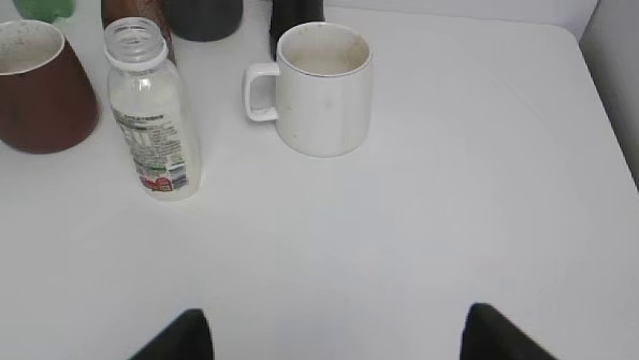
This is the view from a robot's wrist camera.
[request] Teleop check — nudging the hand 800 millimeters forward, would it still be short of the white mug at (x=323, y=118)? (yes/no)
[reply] no
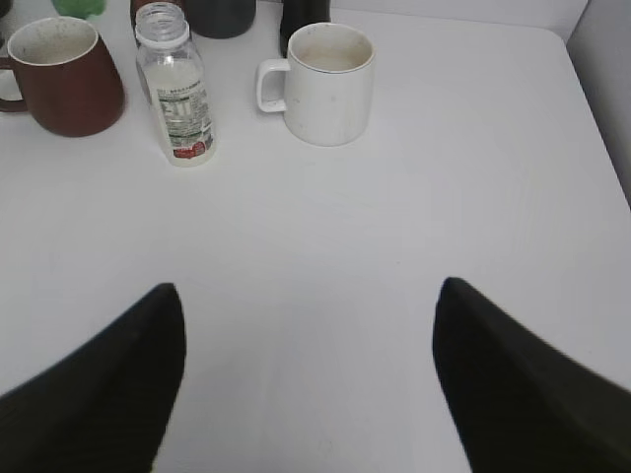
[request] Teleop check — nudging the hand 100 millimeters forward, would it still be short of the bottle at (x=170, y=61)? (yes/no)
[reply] yes
